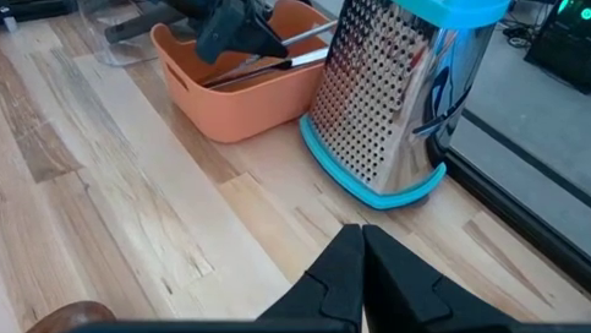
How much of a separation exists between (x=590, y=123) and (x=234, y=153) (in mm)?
2429

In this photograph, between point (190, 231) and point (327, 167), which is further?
point (327, 167)

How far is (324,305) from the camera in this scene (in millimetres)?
62

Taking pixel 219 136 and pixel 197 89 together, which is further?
pixel 219 136

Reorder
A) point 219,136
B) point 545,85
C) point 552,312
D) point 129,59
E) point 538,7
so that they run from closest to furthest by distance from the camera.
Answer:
point 552,312 < point 219,136 < point 129,59 < point 545,85 < point 538,7

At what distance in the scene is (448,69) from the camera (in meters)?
0.299

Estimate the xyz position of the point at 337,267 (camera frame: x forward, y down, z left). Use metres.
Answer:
(0.076, 0.019, -0.008)

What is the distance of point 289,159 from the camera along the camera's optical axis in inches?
17.04

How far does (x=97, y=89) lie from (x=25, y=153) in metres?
0.112

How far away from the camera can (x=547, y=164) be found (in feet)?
5.989

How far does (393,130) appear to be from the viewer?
1.099ft

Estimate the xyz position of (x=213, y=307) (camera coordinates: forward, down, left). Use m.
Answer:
(0.312, 0.110, 0.063)

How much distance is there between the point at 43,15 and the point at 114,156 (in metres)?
0.294

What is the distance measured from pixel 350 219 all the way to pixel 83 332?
1.182 feet

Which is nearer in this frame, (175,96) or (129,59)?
(175,96)

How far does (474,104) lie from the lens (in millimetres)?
2111

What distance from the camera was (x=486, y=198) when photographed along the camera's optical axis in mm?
414

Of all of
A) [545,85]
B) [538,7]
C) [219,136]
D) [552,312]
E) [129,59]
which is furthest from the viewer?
[538,7]

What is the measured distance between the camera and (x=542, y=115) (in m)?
2.114

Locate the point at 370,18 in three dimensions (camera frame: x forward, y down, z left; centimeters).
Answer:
(31.4, -11.7, -6.0)

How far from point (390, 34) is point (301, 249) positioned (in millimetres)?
195

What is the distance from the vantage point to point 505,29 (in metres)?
2.825

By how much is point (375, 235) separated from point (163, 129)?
1.275 ft
